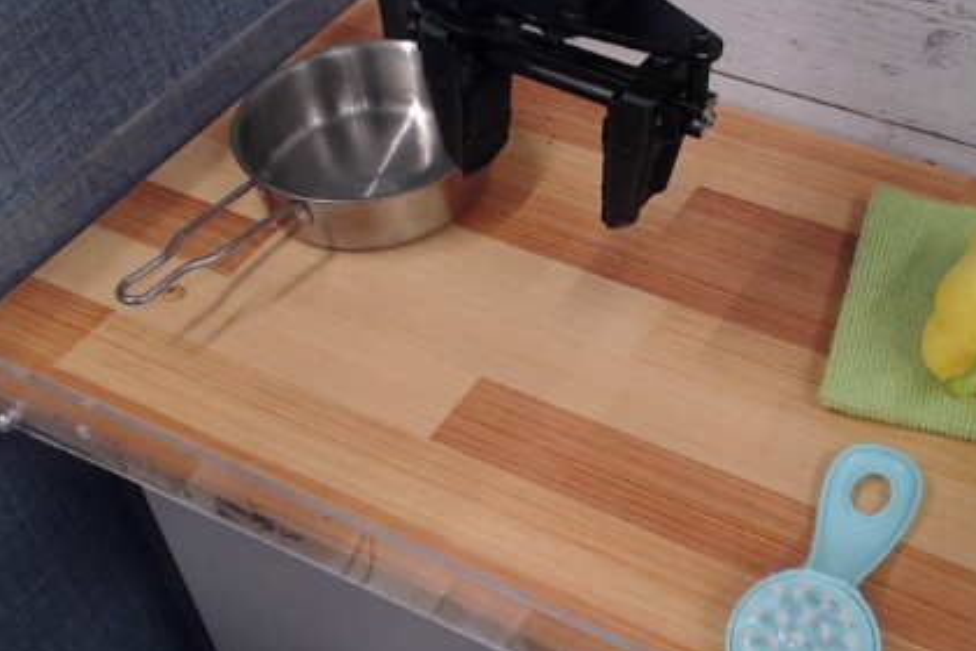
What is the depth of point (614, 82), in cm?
40.4
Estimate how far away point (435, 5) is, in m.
0.418
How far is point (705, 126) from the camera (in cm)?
40.2
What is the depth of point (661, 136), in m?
0.402
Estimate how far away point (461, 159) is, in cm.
44.1
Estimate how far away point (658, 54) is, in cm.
40.2
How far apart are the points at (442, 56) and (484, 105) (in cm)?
2.7
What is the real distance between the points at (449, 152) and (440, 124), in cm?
1.0
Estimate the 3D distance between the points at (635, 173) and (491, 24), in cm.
6.5
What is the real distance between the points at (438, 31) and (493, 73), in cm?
2.9
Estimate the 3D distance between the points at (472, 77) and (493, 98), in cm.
1.7
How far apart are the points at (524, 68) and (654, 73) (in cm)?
4.5
